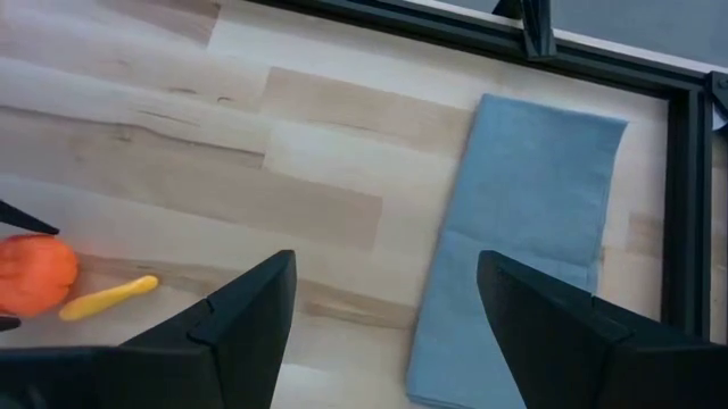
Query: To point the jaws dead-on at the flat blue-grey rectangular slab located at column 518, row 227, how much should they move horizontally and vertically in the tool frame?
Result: Right 10.7 centimeters and down 6.1 centimeters.
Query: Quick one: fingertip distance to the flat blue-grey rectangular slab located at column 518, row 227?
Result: 20.3 centimeters.
